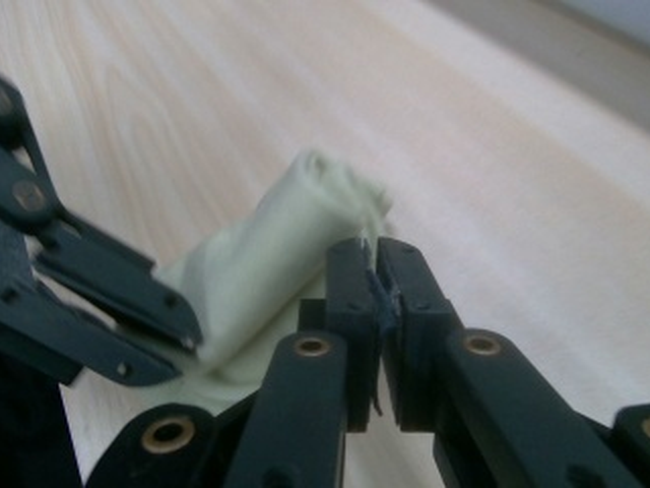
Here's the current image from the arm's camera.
Prompt: Estimate depth: the point at (640, 324).
Response: approximately 12.2 cm

Prompt: Estimate depth: the point at (514, 275).
Response: approximately 13.6 cm

Prompt: Estimate depth: the point at (622, 23).
Response: approximately 16.3 cm

Prompt: Estimate depth: the cloth @ (269, 253).
Response: approximately 10.7 cm

Prompt: Estimate depth: the point at (90, 377).
Response: approximately 15.2 cm

Prompt: Estimate depth: the point at (545, 230).
Response: approximately 14.1 cm

